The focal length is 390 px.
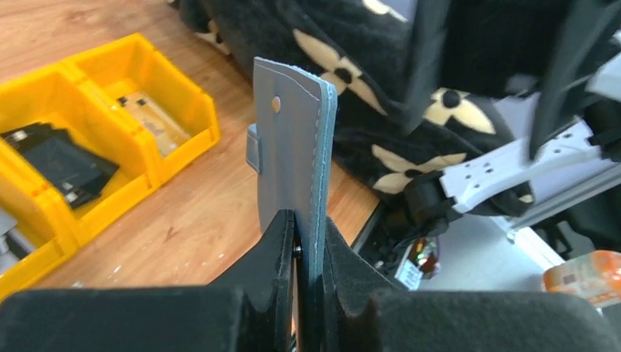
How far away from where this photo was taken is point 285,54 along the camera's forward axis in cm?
55.3

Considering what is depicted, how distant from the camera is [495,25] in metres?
0.201

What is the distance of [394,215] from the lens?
0.673 meters

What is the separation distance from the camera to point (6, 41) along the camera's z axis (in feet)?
1.688

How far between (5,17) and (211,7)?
0.283 metres

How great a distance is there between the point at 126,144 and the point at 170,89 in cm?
12.6

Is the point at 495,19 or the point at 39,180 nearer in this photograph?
the point at 495,19

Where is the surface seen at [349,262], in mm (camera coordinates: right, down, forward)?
(10, 21, 96)

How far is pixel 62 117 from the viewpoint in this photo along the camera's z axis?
493mm

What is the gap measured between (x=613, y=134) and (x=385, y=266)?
1.183 feet

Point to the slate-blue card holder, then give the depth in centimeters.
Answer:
[291,149], 12.7 centimeters

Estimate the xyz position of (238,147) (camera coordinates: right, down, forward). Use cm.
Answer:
(-11.4, -4.5, 62.3)

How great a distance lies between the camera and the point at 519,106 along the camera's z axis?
30.86 inches

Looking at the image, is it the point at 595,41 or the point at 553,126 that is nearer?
the point at 553,126

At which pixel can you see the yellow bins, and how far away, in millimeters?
(100, 207), 423 millimeters

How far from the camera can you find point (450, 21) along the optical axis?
8.01 inches

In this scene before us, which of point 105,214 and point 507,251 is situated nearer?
point 105,214

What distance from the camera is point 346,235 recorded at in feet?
2.108

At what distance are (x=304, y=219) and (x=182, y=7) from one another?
54.6 cm
